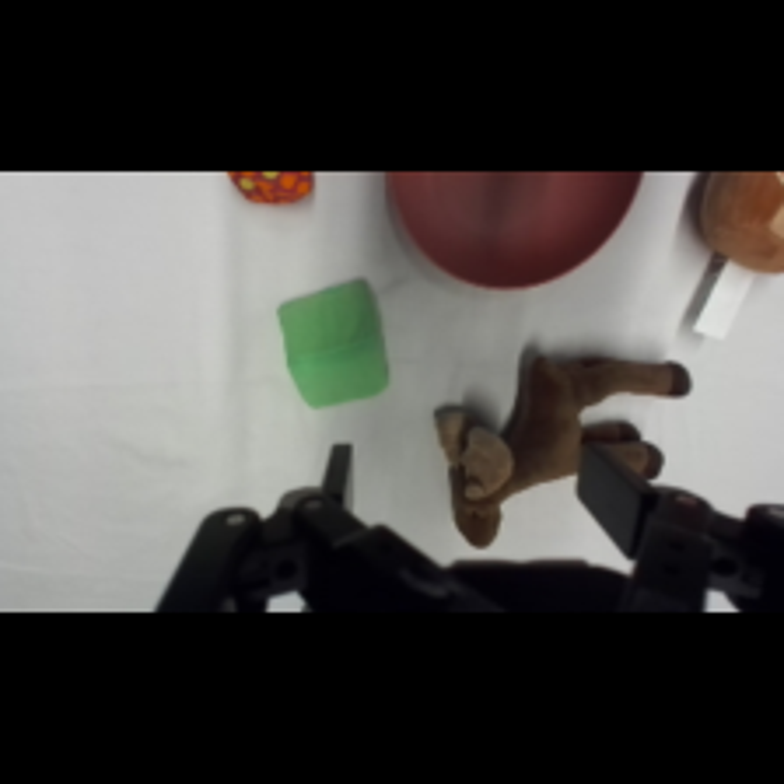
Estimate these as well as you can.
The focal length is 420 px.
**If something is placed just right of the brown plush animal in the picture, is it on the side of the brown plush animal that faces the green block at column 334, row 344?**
No.

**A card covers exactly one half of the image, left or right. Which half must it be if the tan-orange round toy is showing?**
Left.

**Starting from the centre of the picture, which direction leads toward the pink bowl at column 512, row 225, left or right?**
Right.

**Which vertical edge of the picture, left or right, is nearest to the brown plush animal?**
Right.

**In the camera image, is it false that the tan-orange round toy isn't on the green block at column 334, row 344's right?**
Yes.

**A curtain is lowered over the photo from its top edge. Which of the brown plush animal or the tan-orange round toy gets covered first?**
The tan-orange round toy.

